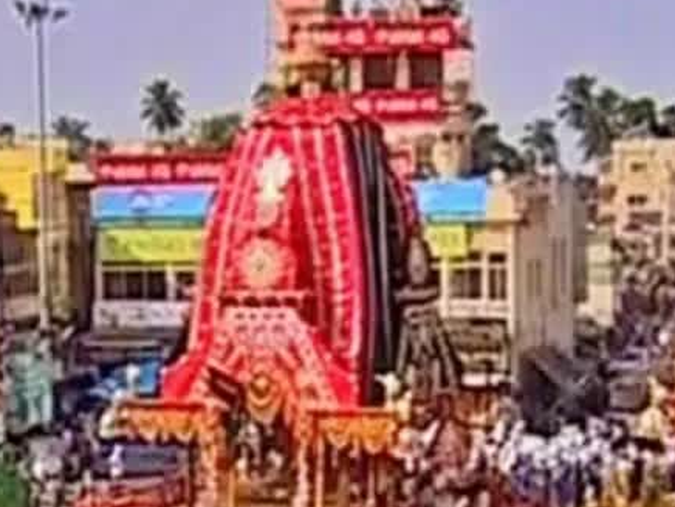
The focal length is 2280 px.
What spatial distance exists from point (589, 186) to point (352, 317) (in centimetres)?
4476

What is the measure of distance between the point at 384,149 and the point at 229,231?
205cm

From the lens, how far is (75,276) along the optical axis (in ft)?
178

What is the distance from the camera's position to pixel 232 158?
2502 cm

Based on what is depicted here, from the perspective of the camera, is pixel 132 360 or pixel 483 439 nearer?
pixel 483 439

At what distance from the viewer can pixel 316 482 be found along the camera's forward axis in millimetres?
24057

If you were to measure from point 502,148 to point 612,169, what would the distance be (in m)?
4.46

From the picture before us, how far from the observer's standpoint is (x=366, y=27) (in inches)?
2235

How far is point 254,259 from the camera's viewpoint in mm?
24091

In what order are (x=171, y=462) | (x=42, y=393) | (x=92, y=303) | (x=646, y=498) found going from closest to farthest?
(x=646, y=498), (x=171, y=462), (x=42, y=393), (x=92, y=303)

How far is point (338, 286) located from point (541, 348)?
24.4 m

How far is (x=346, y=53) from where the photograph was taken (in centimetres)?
5692

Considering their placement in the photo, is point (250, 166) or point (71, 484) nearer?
point (250, 166)

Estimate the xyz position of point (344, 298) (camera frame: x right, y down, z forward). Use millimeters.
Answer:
(73, 472, 23951)

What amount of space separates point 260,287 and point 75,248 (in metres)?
31.0

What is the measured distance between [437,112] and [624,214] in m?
16.0

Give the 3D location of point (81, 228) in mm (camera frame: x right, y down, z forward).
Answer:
(-6129, -593, 54498)

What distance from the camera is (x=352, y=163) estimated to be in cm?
2430

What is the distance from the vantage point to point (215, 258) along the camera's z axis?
2452cm

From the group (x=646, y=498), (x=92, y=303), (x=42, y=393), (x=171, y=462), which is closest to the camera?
(x=646, y=498)

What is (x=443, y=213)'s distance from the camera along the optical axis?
45.8 meters

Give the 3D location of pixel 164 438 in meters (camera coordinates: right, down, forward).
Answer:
(-1.87, 1.99, 24.63)

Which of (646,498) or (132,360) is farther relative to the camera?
(132,360)
